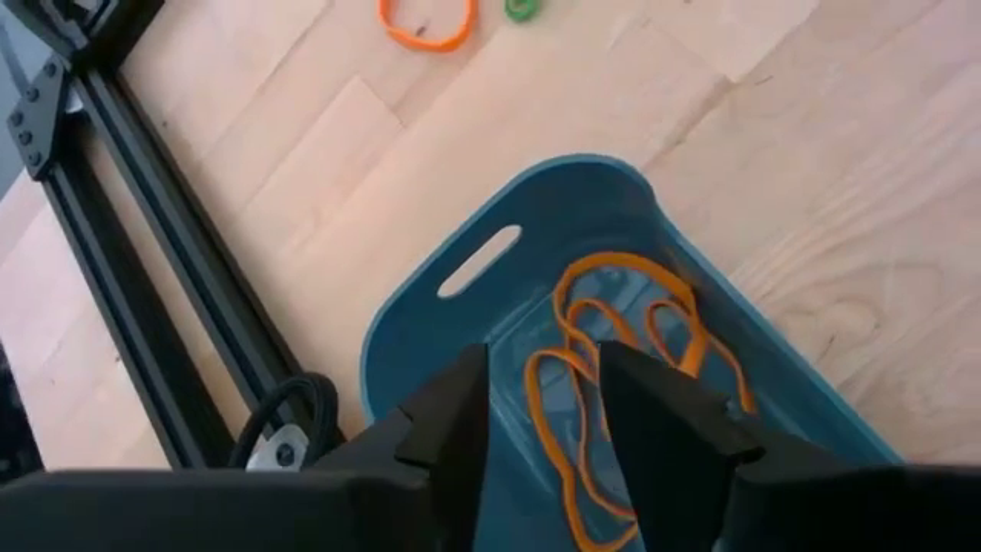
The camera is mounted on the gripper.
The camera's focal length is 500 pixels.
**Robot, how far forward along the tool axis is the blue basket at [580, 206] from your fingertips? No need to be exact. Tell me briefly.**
6cm or so.

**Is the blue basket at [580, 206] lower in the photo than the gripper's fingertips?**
No.

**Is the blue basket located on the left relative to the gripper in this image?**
no

